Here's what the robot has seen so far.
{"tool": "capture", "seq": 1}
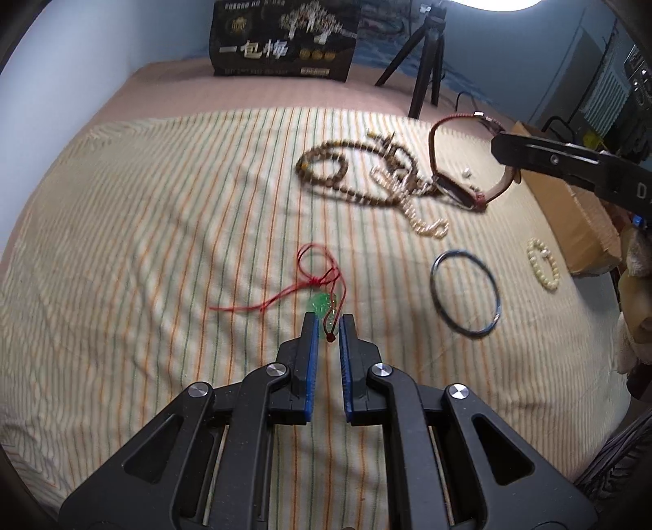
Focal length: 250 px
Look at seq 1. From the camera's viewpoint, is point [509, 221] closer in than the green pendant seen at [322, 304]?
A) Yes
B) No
B)
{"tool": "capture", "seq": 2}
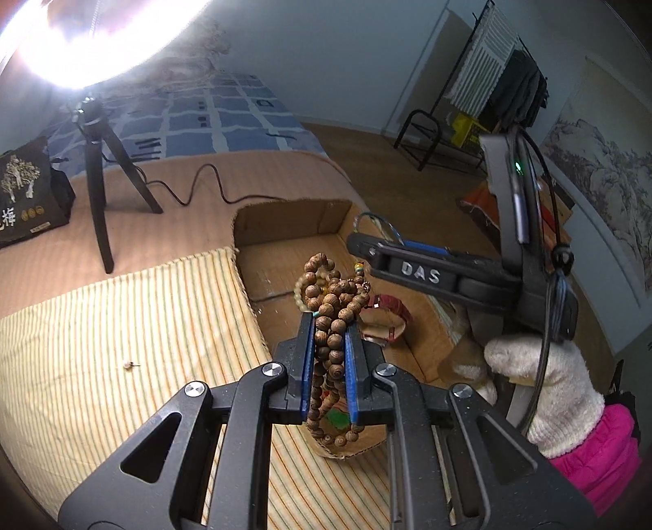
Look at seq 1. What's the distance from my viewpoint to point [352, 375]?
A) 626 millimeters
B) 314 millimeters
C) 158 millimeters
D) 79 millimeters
D)
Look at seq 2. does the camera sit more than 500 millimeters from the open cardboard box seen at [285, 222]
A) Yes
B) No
B)
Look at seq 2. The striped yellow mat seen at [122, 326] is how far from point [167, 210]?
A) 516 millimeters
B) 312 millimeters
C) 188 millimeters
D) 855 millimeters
C)
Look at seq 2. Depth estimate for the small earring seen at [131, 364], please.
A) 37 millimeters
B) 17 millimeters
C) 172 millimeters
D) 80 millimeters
C)
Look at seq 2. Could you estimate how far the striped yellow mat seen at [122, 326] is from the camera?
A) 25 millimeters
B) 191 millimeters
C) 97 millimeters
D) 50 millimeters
B)
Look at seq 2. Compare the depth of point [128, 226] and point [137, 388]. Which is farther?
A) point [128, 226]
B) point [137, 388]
A)
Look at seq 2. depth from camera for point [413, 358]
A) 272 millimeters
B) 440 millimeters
A)
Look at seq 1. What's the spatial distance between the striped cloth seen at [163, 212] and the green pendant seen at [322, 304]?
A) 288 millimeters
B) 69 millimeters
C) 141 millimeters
C)
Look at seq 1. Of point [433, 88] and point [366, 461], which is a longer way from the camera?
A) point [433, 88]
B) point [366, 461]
A)
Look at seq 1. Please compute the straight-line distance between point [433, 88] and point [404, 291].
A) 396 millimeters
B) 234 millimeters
A)
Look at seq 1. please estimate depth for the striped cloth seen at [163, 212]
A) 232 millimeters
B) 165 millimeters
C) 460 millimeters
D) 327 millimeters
B)
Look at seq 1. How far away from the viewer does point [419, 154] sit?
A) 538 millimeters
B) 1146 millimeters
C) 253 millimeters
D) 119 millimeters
C)
